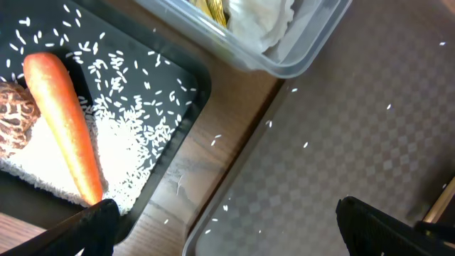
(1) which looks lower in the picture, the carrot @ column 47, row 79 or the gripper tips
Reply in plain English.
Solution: The gripper tips are lower in the picture.
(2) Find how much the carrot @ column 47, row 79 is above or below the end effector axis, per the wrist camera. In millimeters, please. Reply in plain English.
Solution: Approximately 26 millimetres up.
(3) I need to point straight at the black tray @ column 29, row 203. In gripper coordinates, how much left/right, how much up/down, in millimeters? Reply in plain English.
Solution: Go 180 millimetres to the left and 80 millimetres down.
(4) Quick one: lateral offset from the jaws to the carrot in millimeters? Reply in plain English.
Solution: Probably 148 millimetres to the left.
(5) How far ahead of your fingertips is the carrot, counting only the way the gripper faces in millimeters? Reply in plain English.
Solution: Around 114 millimetres to go.
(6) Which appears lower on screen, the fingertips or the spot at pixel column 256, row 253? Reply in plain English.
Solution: The spot at pixel column 256, row 253 is lower in the photo.
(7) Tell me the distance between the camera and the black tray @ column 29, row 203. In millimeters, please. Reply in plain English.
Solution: The depth is 207 millimetres.
